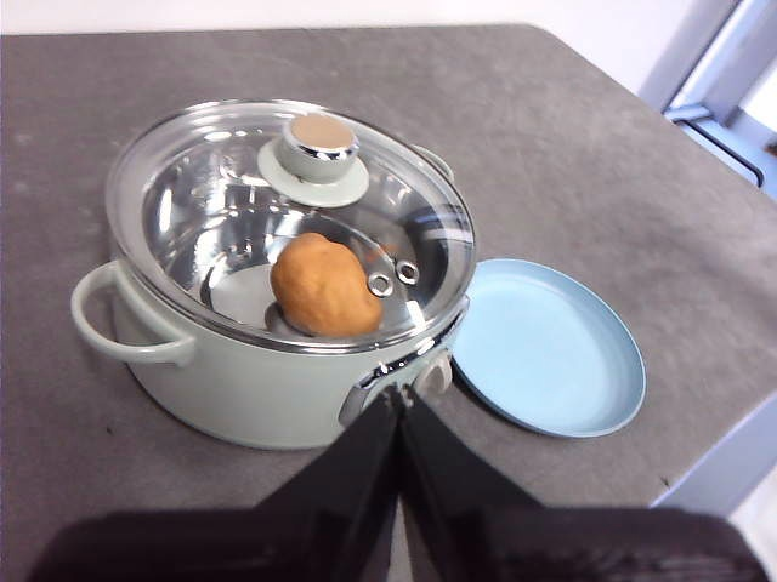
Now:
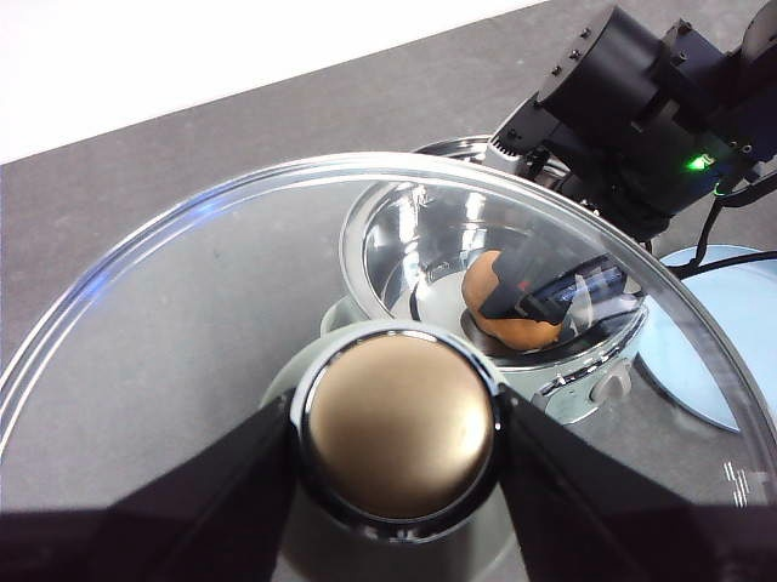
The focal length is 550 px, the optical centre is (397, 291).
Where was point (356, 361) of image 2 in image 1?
moved
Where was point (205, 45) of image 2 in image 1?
out of view
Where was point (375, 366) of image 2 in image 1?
moved
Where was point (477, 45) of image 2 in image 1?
[290, 48]
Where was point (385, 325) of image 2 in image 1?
moved
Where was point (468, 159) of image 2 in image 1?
[282, 128]
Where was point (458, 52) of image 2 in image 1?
[269, 50]
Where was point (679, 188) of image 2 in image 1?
moved
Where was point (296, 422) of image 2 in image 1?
moved
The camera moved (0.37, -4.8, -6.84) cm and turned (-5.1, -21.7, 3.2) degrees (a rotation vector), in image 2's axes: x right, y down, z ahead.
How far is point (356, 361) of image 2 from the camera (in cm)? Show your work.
Same point in image 1: it moved, so can't triangulate
Estimated depth ≈ 10.2 cm
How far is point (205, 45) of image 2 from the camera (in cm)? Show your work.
Same point in image 1: out of view, so can't triangulate
Estimated depth ≈ 73.7 cm
